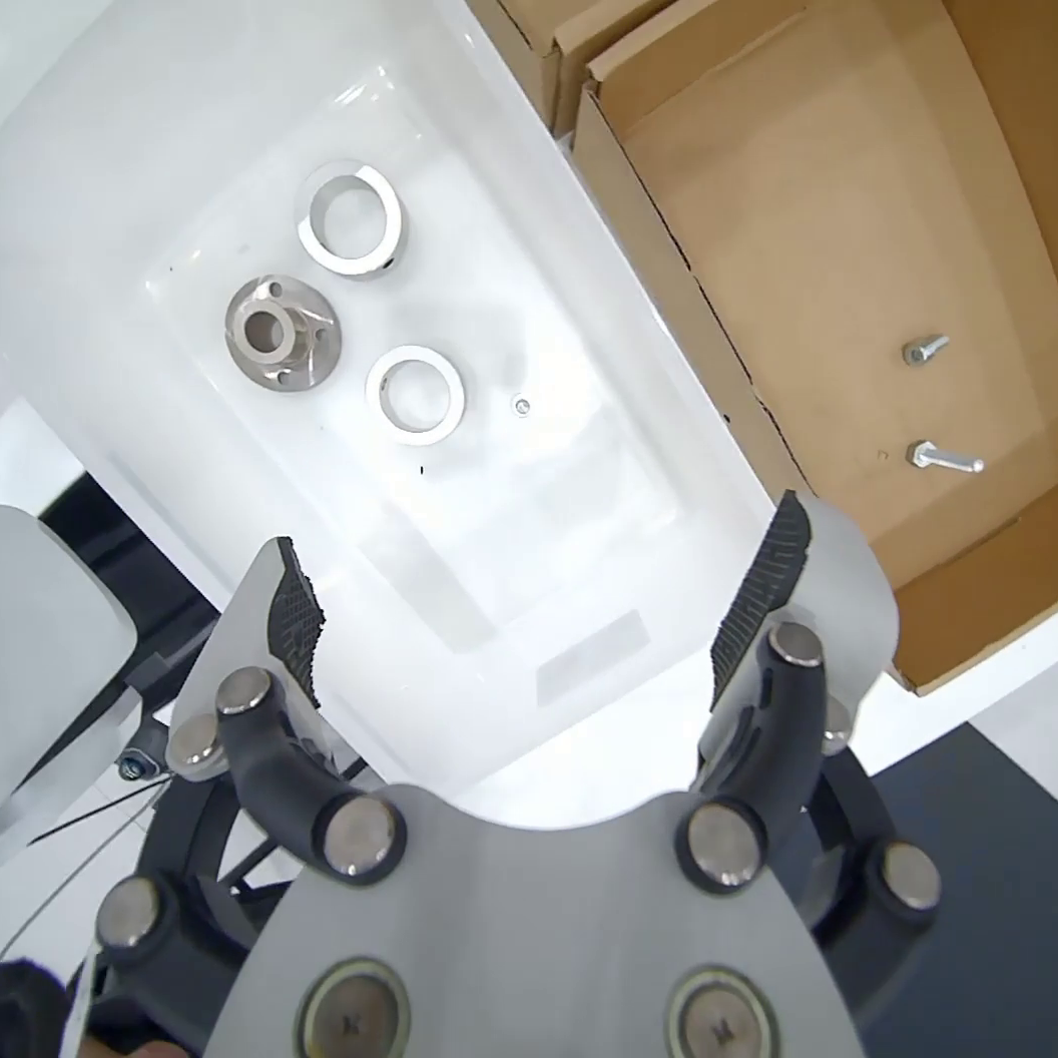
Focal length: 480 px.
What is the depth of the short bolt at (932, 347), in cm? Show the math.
Physical span ≈ 2.5 cm
Opposite edges: (904, 358), (949, 341)
Apparent span = √((949 - 904)² + (358 - 341)²) = 48 px
Depth = focal length · physical span / apparent span = 480 · 2.5 / 48 = 25.0 cm
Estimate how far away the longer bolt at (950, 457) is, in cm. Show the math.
Physical span ≈ 3.7 cm
Opposite edges: (907, 452), (982, 461)
Apparent span = √((982 - 907)² + (461 - 452)²) = 76 px
Depth = focal length · physical span / apparent span = 480 · 3.7 / 76 = 23.4 cm
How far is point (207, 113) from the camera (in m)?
0.214
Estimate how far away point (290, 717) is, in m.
0.078
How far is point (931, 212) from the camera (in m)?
0.231
